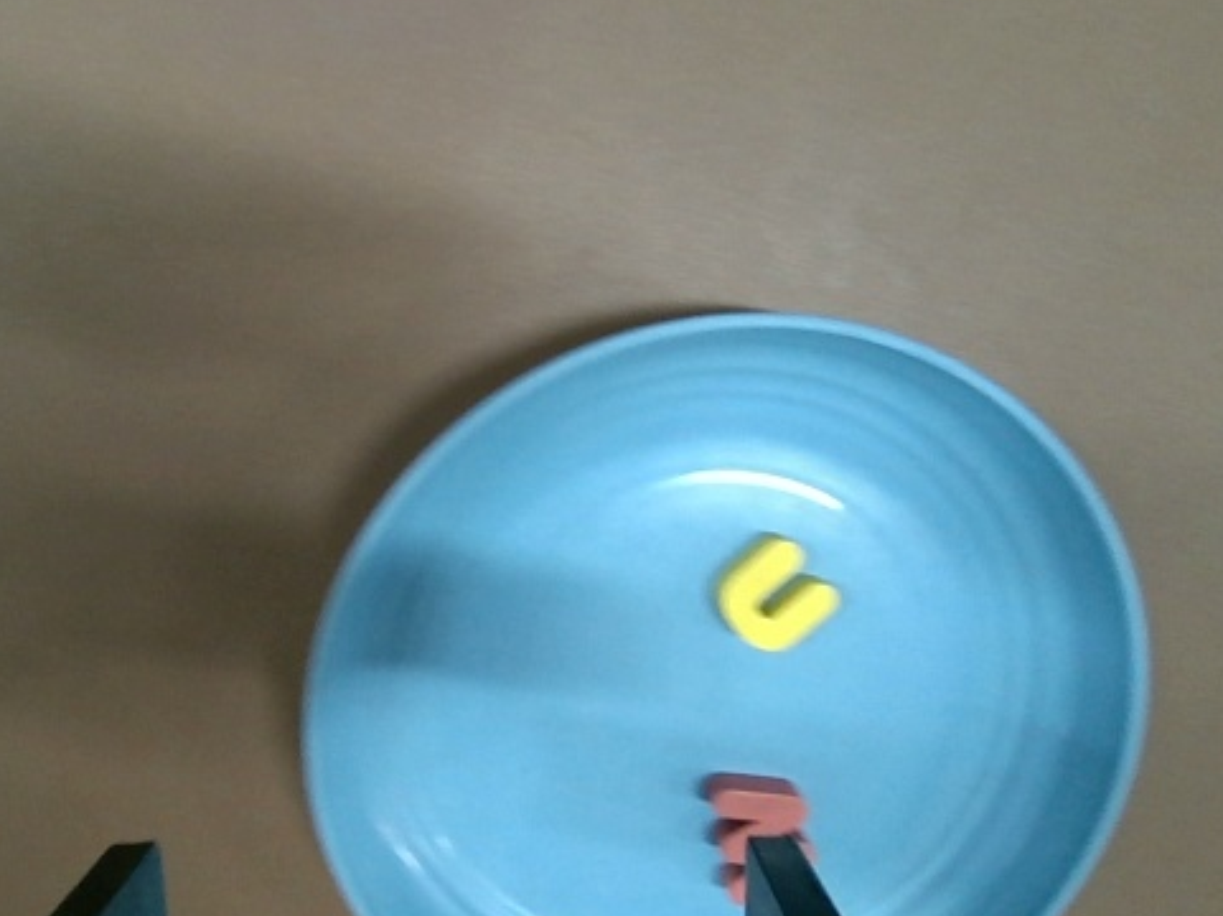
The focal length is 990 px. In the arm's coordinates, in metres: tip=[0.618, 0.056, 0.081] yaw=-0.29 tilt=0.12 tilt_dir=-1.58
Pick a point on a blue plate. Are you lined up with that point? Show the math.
Blue plate: pixel (530, 678)
Going straight down, the gripper lands at: (462, 664)
Gap right in the picture ~ 0.017 m
Gap up in the picture ~ -0.004 m
Picture right, in the arm's axes = (cos(yaw), sin(yaw)) = (cos(-0.29), sin(-0.29)) = (0.958, -0.286)
Picture up, in the arm's axes = (-sin(yaw), cos(yaw)) = (0.286, 0.958)
Move = gap right * picture right + gap up * picture up = 0.017 * (0.958, -0.286) + (-0.004) * (0.286, 0.958) = (0.015, -0.009) m
Target = tip + move = (0.618, 0.056) + (0.015, -0.009) = (0.633, 0.047) m
Length of the move = sqrt(0.015**2 + (-0.009)**2) = 0.017 m
Lined up (within 0.02 m)? 0.017 < 0.02, so yes
